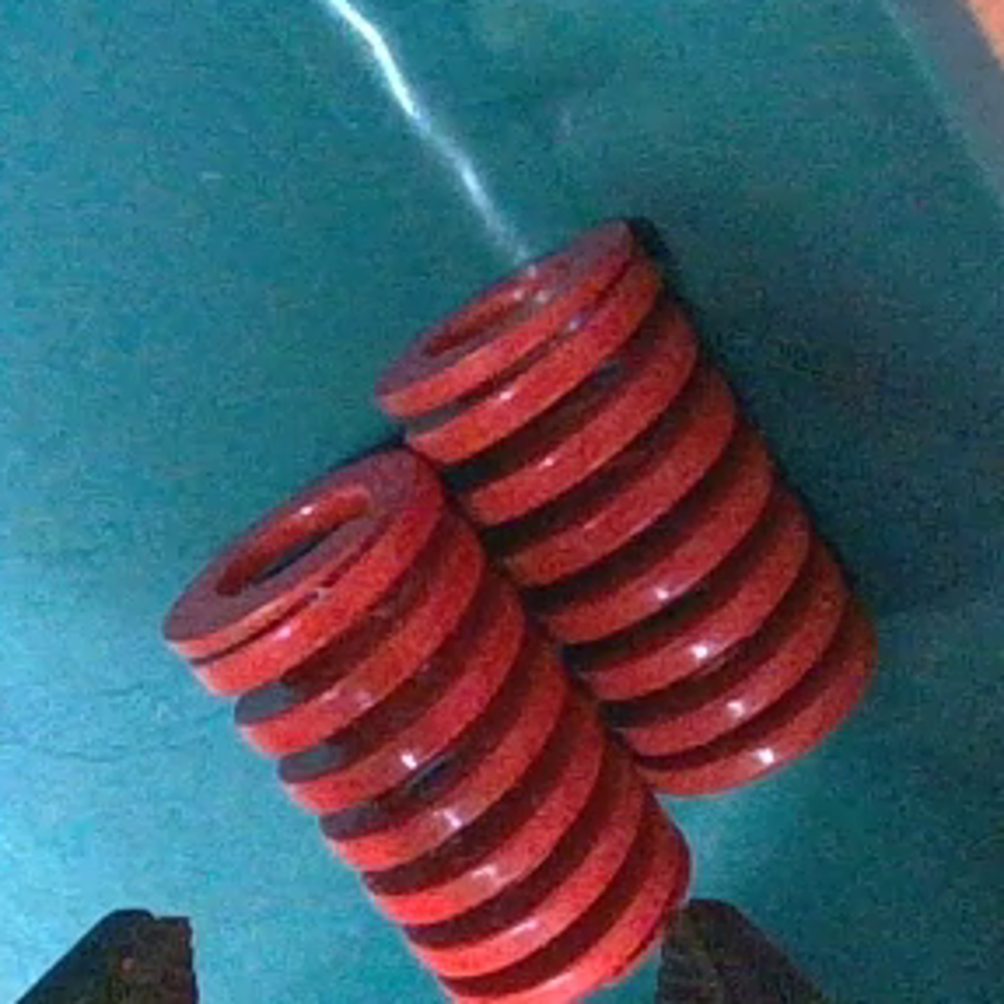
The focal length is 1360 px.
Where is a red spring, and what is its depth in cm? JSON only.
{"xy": [425, 725], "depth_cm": 12.3}
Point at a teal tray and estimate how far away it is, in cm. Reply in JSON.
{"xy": [68, 54], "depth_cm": 13.2}
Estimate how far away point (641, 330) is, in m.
0.126
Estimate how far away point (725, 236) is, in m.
0.119
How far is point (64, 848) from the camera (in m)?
0.144
